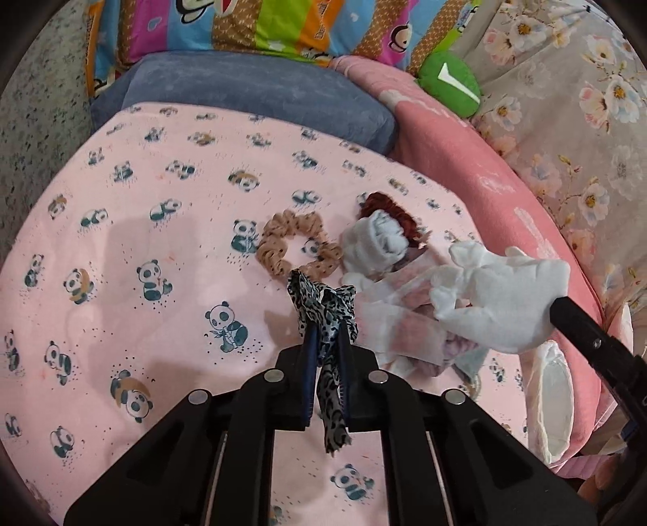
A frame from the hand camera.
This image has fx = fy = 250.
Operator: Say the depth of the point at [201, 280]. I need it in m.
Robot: 0.172
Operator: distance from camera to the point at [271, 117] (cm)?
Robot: 42.2
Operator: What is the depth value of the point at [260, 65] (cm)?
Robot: 50.4
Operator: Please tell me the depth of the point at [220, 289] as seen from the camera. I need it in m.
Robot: 0.175
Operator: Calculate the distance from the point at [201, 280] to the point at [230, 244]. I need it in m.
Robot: 0.041
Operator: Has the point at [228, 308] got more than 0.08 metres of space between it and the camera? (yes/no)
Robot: yes
